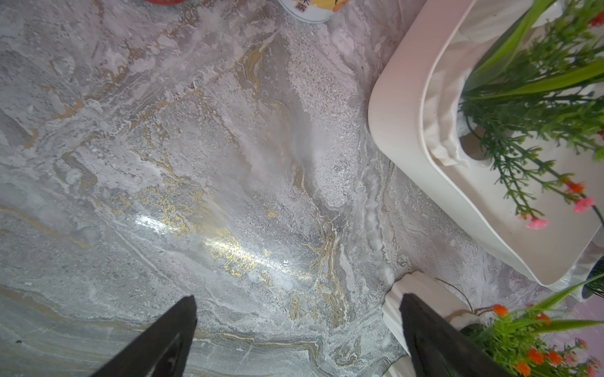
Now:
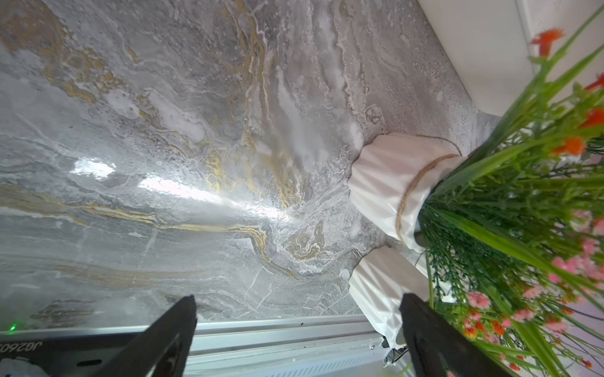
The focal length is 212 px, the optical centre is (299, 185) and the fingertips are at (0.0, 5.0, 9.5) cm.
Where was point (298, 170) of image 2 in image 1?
[346, 301]
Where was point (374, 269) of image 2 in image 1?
[399, 374]
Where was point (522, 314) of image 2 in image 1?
out of view
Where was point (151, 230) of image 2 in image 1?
[248, 346]
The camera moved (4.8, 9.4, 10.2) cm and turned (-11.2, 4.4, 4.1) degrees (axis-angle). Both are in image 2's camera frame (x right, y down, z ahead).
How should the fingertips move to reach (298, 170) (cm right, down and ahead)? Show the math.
Match in image 1: (346, 301)
Lens distortion: small, but non-square pixels can throw off triangulation
Depth ≈ 19.8 cm
Right of the camera = (x - centre x) * depth / focal length = (298 - 299) * 19.8 / 212 = -0.1 cm
Down from the camera = (y - centre y) * depth / focal length = (170 - 185) * 19.8 / 212 = -1.4 cm
From the fingertips = (right, down, depth) - fingertips = (-0.1, -1.4, 19.8) - (0.0, 5.0, 9.5) = (-0.1, -6.4, 10.3) cm
Between the fingers? no
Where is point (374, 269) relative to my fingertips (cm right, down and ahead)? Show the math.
Match in image 1: (399, 374)
Lens distortion: small, but non-square pixels can throw off triangulation
Depth ≈ 27.5 cm
Right of the camera ≈ 9.8 cm
Down from the camera ≈ 10.3 cm
From the fingertips = (right, down, depth) - fingertips = (9.8, 10.3, 27.5) - (0.0, 5.0, 9.5) = (9.8, 5.3, 18.0) cm
Between the fingers? no
